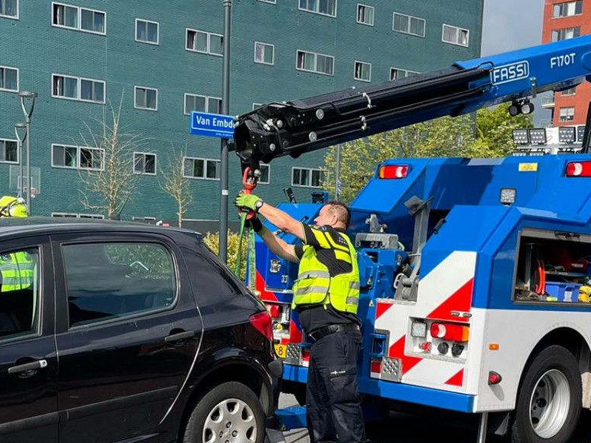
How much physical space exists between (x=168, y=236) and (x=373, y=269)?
76.6 inches

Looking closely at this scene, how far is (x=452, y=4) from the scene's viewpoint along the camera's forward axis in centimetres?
6124

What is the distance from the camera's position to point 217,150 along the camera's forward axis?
50.7 m

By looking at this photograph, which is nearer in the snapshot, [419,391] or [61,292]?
[61,292]

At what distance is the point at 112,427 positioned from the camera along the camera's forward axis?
514 cm

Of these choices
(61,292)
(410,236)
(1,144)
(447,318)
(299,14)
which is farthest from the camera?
(299,14)

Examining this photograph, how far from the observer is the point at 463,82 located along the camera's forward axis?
8095 mm

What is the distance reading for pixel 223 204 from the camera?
37.0ft

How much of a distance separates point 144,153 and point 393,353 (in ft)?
134

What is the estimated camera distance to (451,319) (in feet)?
21.9

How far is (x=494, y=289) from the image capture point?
21.7ft

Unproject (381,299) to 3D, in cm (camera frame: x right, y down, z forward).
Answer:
(64, 59, 708)

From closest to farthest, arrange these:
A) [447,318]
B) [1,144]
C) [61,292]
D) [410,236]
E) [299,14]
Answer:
[61,292] → [447,318] → [410,236] → [1,144] → [299,14]

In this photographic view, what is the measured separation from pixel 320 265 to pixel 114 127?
122ft

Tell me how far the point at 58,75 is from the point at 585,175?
38899 millimetres

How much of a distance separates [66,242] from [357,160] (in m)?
32.0

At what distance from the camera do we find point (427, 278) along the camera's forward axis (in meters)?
6.84

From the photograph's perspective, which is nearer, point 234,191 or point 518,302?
point 518,302

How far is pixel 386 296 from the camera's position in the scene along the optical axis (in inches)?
278

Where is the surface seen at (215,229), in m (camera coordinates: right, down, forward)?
(-3.93, 0.39, 45.56)

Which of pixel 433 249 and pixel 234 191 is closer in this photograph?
pixel 433 249

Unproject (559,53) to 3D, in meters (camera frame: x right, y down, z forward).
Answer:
(2.38, -1.51, 8.73)

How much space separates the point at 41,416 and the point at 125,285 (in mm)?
952
